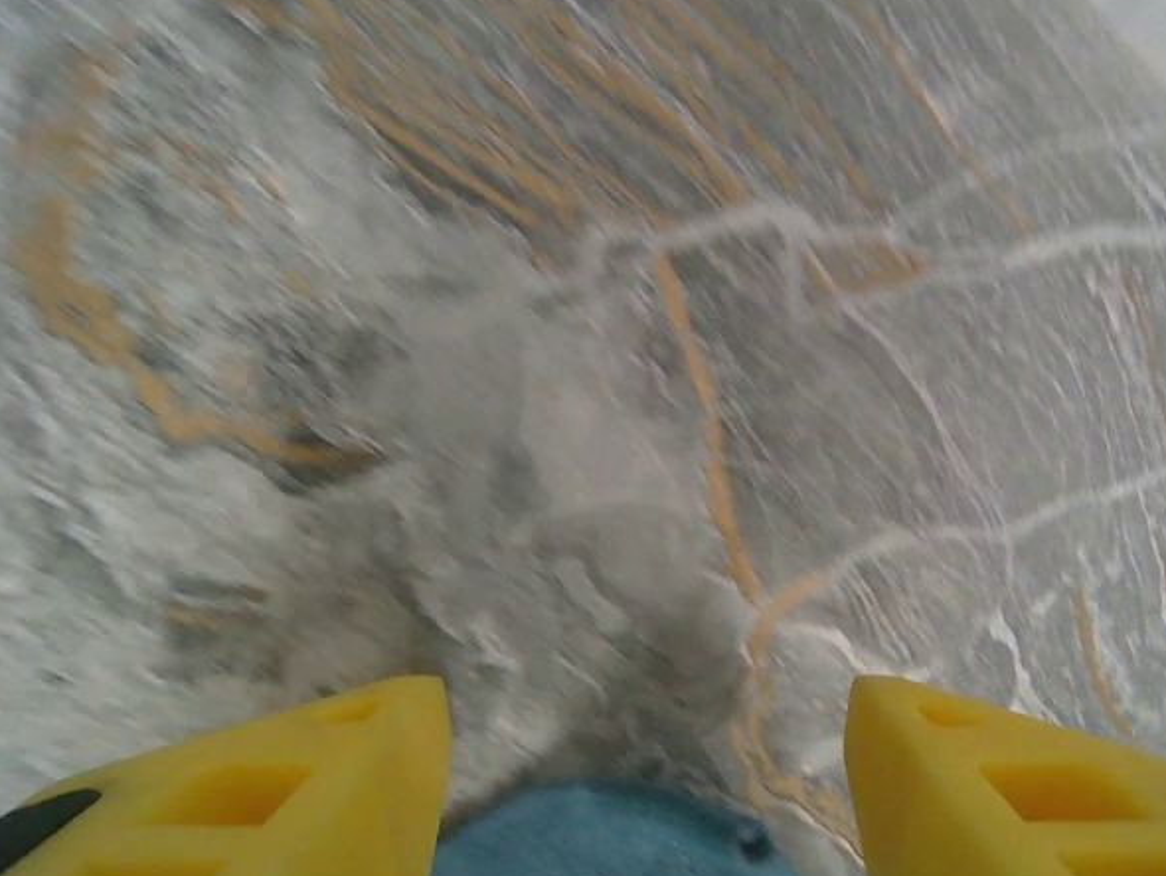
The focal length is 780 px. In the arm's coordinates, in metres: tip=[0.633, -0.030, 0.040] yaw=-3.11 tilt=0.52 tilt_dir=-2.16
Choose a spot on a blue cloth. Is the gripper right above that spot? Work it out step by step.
Blue cloth: pixel (583, 843)
Spot straight below the gripper: (621, 691)
Error right in the picture ≈ -0.006 m
Error up in the picture ≈ -0.021 m
Picture right, in the arm's axes = (cos(yaw), sin(yaw)) = (cos(-3.11), sin(-3.11)) = (-1.000, -0.032)
Picture up, in the arm's axes = (-sin(yaw), cos(yaw)) = (0.032, -1.000)
Move = error right · picture right + error up · picture up = -0.006 · (-1.000, -0.032) + (-0.021) · (0.032, -1.000) = (0.005, 0.021) m
Goal = tip + move = (0.633, -0.030) + (0.005, 0.021) = (0.638, -0.009) m
Distance to move = √(0.005² + 0.021²) = 0.022 m
Lined up (within 0.02 m)? 0.022 ≥ 0.02, so no
